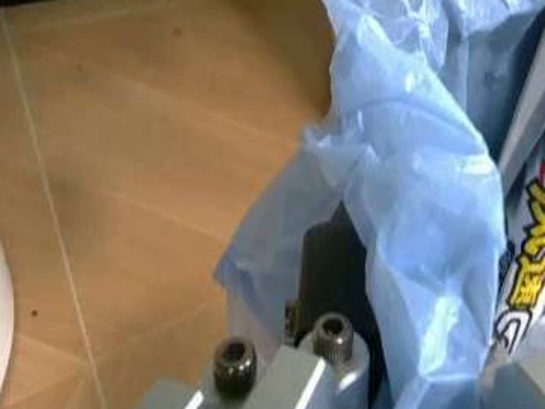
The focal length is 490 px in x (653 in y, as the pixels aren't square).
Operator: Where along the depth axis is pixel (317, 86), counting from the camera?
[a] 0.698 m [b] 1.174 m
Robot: [a]
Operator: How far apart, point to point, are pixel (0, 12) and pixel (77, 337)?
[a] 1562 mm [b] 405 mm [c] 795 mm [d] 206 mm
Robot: [b]
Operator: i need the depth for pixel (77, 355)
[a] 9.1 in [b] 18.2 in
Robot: [b]
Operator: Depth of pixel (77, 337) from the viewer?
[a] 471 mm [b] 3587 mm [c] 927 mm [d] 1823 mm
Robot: [a]
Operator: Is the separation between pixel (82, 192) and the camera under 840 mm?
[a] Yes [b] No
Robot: [a]
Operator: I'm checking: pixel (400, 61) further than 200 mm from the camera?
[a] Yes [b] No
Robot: [b]
